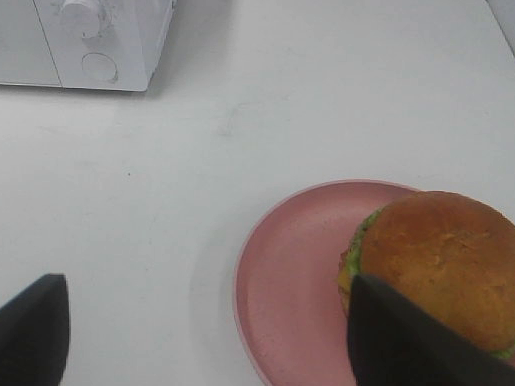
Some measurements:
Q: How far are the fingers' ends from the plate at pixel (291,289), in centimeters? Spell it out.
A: Twenty-six centimetres.
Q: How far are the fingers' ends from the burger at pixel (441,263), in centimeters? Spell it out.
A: Twenty centimetres.
